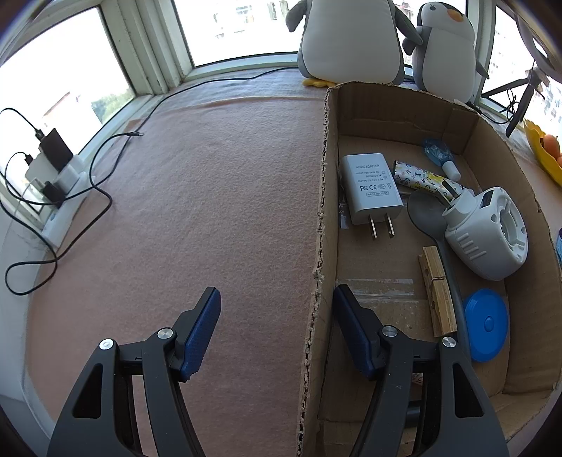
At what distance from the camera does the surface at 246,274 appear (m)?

0.144m

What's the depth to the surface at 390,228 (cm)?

13.3cm

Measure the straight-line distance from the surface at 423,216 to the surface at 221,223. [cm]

15.9cm

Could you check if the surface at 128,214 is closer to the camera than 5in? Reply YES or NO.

NO

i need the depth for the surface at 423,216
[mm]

139mm

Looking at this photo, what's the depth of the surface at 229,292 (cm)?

13.8cm

